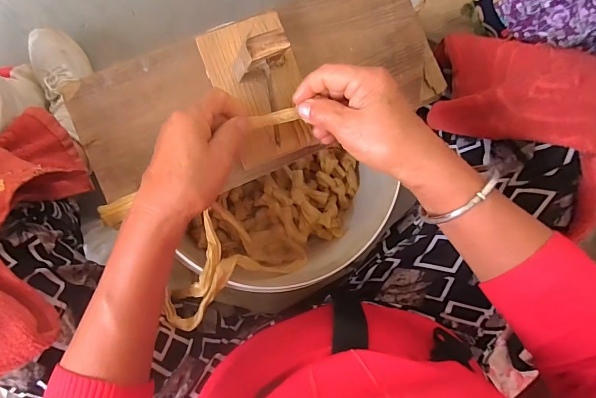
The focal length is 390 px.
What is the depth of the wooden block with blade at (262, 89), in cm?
34.6
